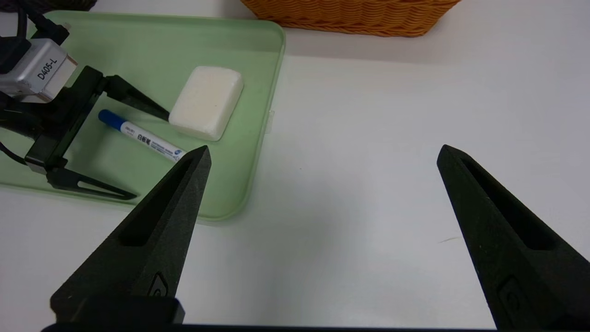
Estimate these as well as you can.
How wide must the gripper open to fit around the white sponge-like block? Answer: 62 mm
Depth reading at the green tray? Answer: 409 mm
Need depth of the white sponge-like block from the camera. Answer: 326 mm
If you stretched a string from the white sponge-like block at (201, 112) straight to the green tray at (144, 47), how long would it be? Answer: 171 mm
